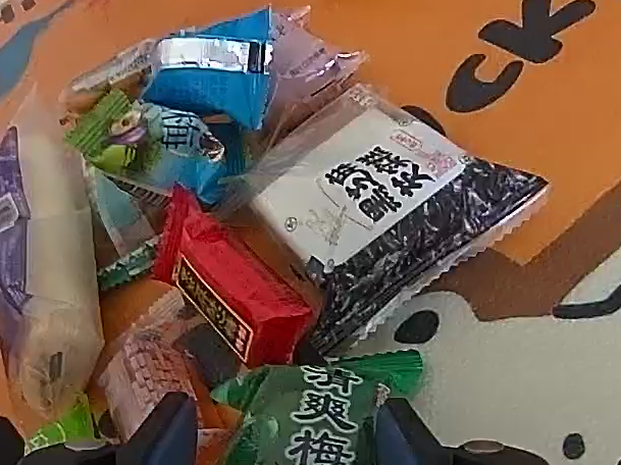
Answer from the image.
Question: If you cropped rows off the bottom of the photo one at a time, which of the red packet near (234, 292) or the dark green packet near (301, 453) would disappear first? Return JSON.
Answer: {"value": "the dark green packet"}

Question: If the robot collected items in top-down order as shown in the photo, which of the black-and-white seed packet near (392, 209) or the red packet near (234, 292) would be collected earlier? Return JSON.
Answer: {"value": "the black-and-white seed packet"}

Question: Scanning the photo from top to bottom, which of the black-and-white seed packet near (392, 209) or the dark green packet near (301, 453) would you reach last? Return JSON.
Answer: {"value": "the dark green packet"}

Question: Sweeping the black-and-white seed packet near (392, 209) closer to the red packet near (234, 292): fingers go on which side of the black-and-white seed packet near (392, 209), left or right, in the camera view? Return JSON.
Answer: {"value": "right"}

